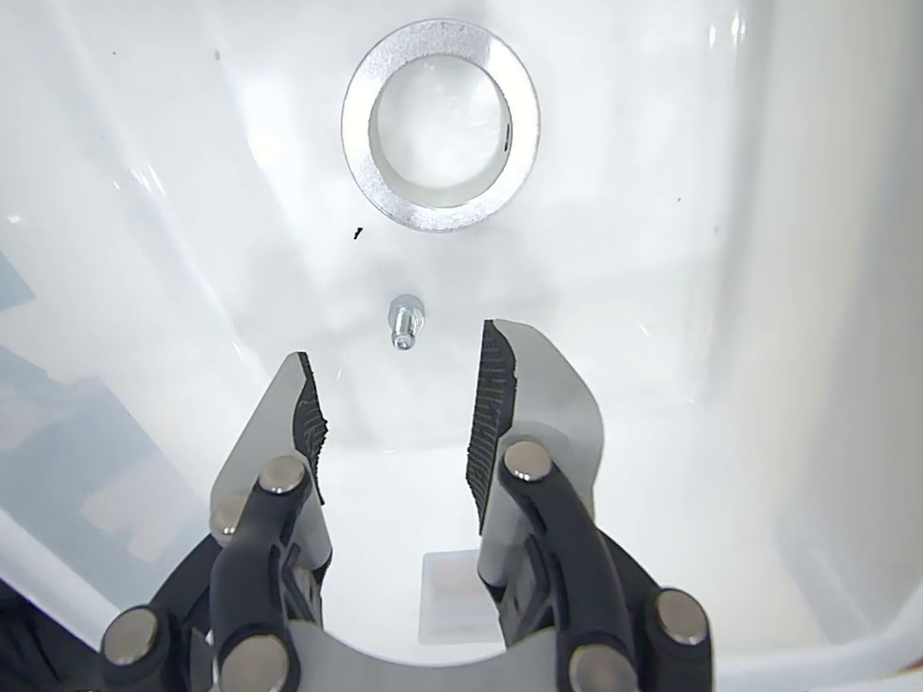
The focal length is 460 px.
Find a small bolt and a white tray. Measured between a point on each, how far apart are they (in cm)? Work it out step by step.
Small bolt: at (402, 321), depth ≈ 15.6 cm
White tray: at (851, 256), depth ≈ 14.2 cm
Difference in the image plane ≈ 15.1 cm
Depth difference = 15.6 - 14.2 = 1.4 cm
Total distance = √(difference in the image plane² + depth difference²) = √(15.1² + 1.4²) = 15.2 cm
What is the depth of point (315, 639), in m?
0.06
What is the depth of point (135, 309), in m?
0.17
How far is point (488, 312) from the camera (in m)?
0.16
